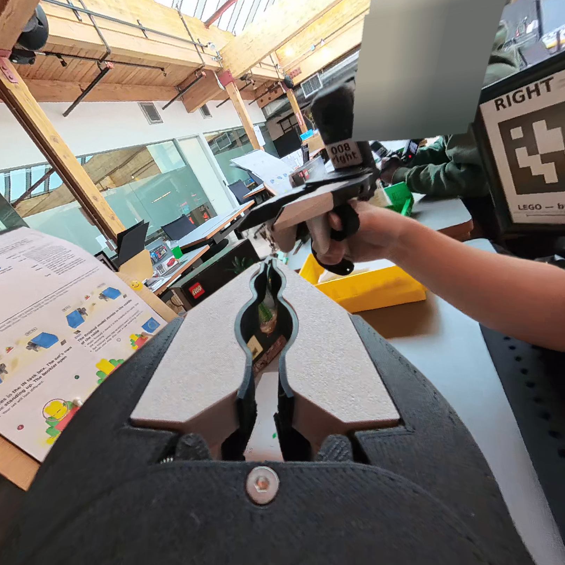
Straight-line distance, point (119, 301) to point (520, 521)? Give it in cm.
about 63.1 cm
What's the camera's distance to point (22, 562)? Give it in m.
about 0.042 m
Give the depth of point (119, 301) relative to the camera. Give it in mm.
about 531 mm
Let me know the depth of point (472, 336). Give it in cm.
about 47.9 cm
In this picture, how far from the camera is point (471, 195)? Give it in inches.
about 36.1 in
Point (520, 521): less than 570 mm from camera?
yep
